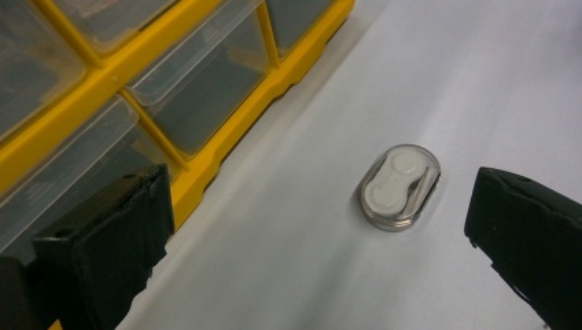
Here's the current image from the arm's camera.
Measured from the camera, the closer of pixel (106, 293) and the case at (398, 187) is pixel (106, 293).
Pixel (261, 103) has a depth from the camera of 25.9 cm.
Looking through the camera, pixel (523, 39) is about 27.7 cm away.
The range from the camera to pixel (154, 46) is 15.8 cm.
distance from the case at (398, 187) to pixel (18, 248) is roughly 20.9 cm
